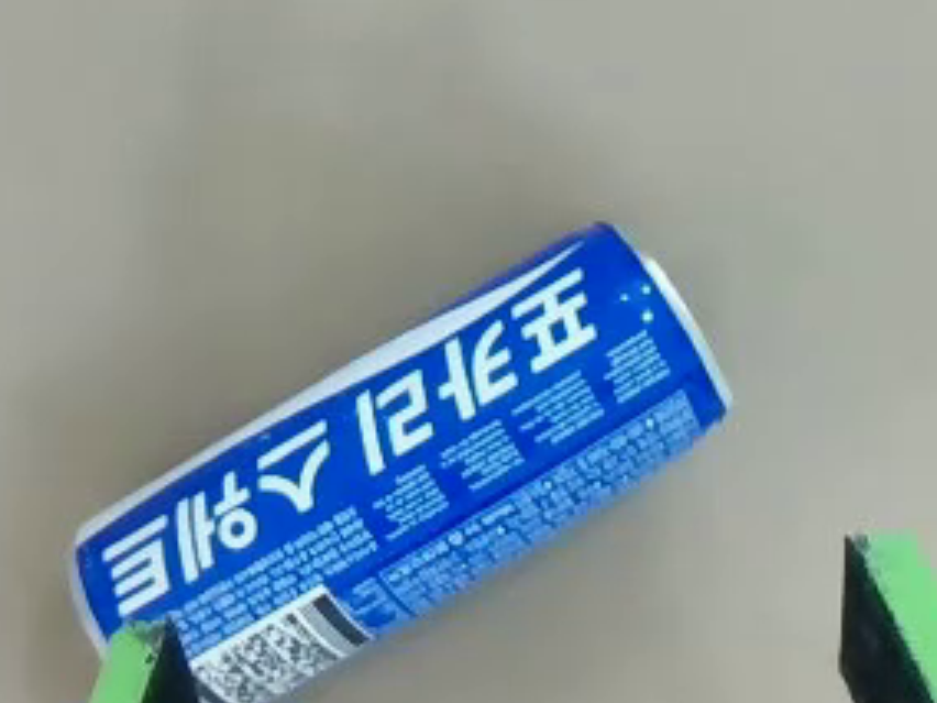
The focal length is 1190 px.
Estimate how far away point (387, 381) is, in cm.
22.7
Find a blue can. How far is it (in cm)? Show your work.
Position in the image: (516, 410)
Edge pixels: (333, 377), (458, 587)
Apparent span = sqrt((458 - 333)**2 + (587 - 377)**2) = 244 px
True span ~ 4.7 cm
Distance from the camera = focal length * true span / apparent span = 1190 * 4.7 / 244 = 22.9 cm
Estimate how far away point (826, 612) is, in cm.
29.2
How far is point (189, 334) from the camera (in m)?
0.26
